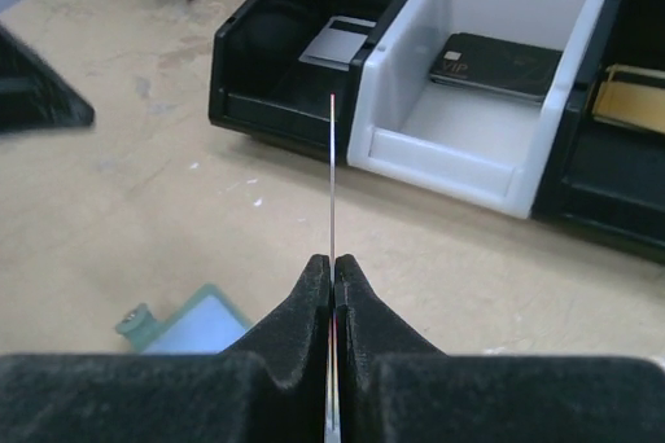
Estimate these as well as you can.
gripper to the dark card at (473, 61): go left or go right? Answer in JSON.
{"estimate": "right"}
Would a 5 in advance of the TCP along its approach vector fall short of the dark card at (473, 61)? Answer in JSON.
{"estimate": true}
